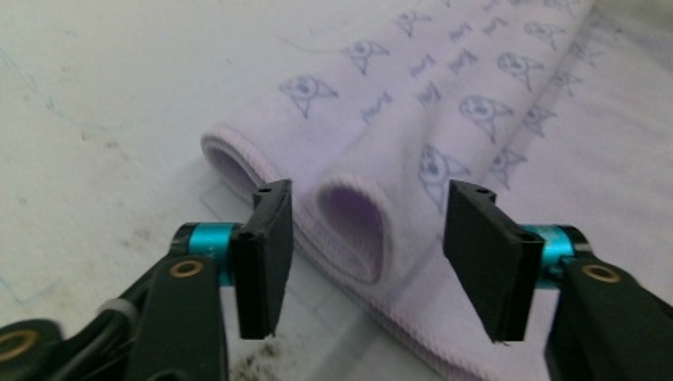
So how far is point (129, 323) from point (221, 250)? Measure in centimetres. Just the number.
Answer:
2.2
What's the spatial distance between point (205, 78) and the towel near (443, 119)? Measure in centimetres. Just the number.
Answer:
13.6
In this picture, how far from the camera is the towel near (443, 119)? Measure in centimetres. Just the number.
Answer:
17.4
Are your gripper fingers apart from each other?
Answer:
Yes, they're open.
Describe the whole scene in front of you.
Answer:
A pale lilac cloth printed with small blue-grey figures lies on a worn, whitish surface with dark smudges, with its near part bunched into raised folds. My two black gripper fingers, with shiny blue parts, are open on either side of one of the folds.
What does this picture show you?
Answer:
It shows an open black gripper in front of a folded, light purple fabric with a printed pattern, lying on a stained off-white surface.
